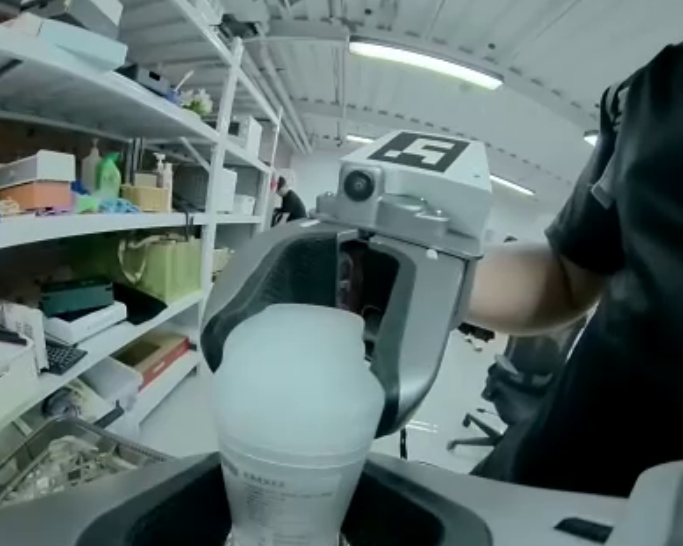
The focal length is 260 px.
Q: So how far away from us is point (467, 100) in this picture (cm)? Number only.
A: 294
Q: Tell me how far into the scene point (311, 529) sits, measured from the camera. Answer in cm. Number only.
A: 7
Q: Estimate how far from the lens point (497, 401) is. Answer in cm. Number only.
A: 131
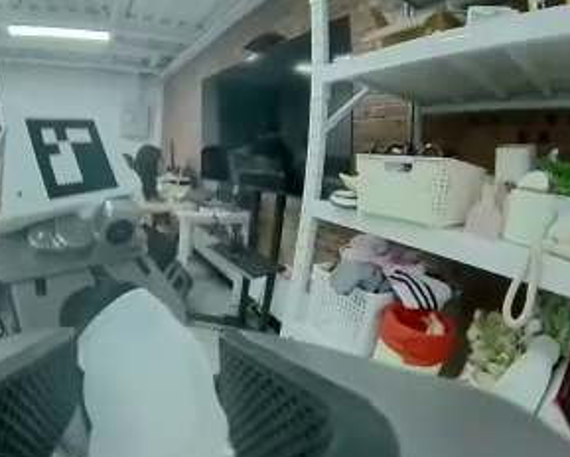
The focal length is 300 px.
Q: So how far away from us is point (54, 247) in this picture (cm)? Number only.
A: 12
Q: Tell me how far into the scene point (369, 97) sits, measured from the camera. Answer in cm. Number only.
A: 151
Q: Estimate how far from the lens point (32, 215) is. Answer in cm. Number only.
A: 11
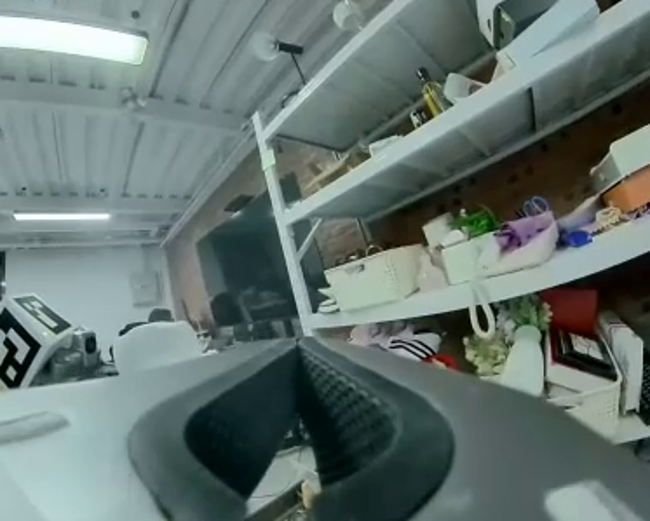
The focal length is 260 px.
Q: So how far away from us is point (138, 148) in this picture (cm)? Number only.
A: 212
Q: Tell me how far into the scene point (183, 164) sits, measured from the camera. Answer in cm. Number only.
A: 270
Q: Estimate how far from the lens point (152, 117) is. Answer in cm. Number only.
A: 157
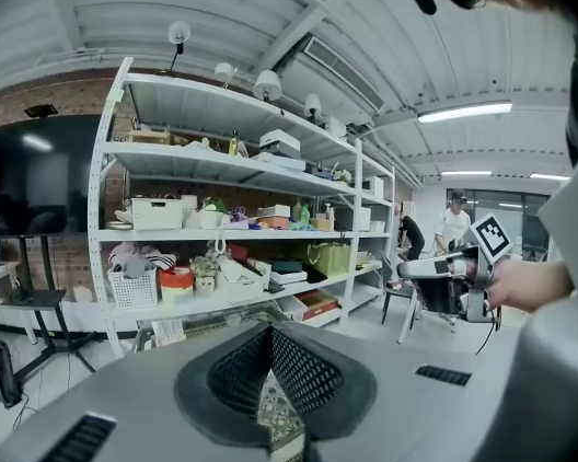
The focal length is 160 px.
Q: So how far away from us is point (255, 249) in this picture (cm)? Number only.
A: 161
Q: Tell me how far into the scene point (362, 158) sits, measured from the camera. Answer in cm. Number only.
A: 163
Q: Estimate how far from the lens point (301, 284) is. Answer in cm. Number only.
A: 125
